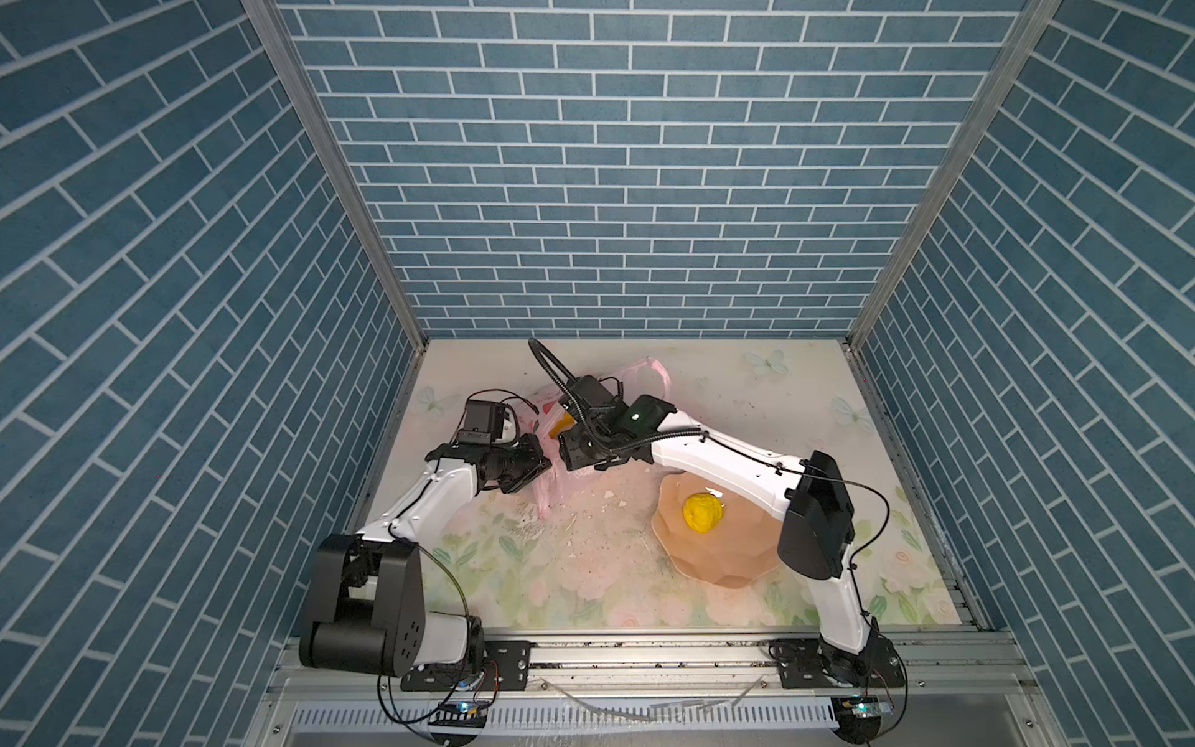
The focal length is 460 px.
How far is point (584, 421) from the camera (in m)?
0.64
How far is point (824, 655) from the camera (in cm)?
68.8
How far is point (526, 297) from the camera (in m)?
1.16
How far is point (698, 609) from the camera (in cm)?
81.4
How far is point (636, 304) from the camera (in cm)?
118.5
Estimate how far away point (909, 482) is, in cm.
103.1
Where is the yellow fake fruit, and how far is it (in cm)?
(704, 511), 86.4 cm
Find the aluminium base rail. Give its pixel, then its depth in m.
(676, 667), 0.766 m
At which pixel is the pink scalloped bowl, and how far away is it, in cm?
(684, 544), 88.1 cm
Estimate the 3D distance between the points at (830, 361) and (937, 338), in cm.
28.1
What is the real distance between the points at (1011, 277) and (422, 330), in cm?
129.0
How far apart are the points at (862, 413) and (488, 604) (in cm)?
92.0
